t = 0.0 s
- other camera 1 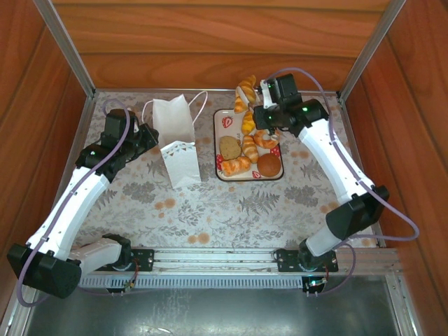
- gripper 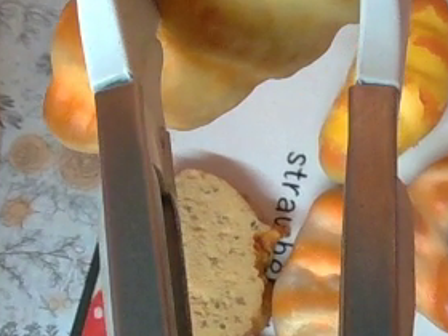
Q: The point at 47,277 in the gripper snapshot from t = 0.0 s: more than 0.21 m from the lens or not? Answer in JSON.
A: {"answer": true}
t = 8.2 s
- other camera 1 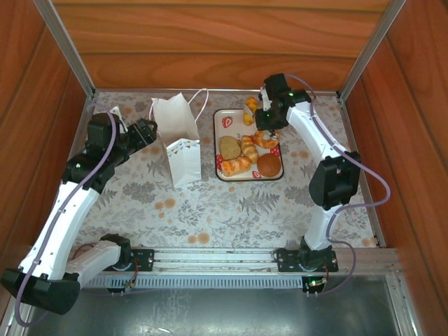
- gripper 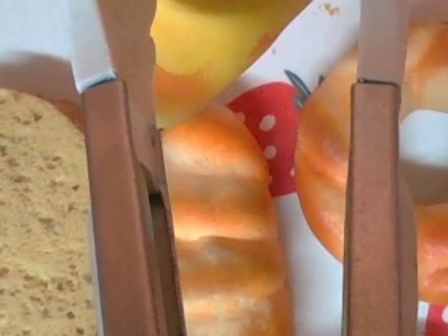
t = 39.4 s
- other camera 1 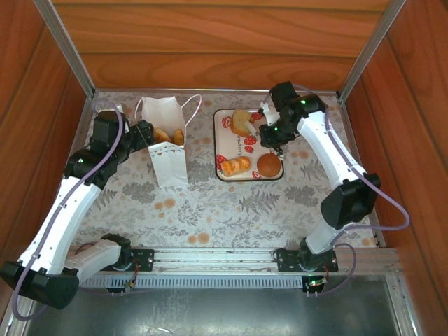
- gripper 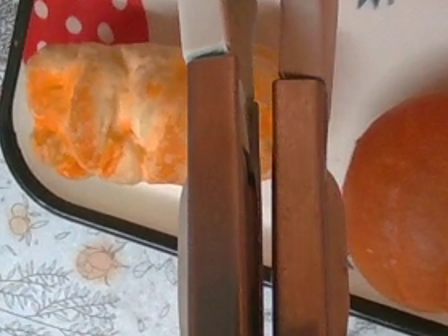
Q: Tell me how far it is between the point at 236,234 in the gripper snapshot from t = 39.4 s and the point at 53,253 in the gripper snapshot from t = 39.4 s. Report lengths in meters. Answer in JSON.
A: {"answer_m": 0.259}
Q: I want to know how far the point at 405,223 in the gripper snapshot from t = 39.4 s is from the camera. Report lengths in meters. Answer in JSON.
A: {"answer_m": 0.230}
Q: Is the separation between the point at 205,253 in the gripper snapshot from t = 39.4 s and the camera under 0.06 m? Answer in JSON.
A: {"answer": false}
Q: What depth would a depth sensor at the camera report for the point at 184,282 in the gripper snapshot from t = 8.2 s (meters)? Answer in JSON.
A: {"answer_m": 0.223}
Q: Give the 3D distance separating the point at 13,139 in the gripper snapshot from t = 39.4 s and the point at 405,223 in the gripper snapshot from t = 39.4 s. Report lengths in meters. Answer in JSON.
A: {"answer_m": 0.184}
